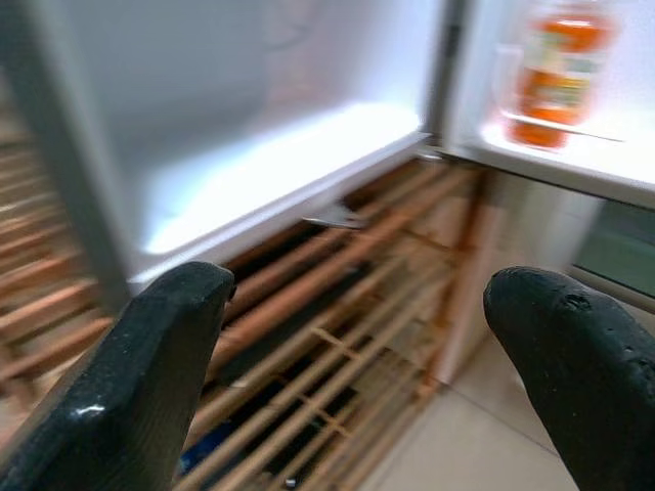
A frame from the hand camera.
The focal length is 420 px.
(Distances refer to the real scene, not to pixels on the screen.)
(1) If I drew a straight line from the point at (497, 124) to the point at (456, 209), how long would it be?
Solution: 13.9 centimeters
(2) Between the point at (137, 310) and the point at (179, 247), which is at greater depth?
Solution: the point at (179, 247)
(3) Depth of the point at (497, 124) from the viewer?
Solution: 49.1 centimeters
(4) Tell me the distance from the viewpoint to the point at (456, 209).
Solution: 59.3 centimeters
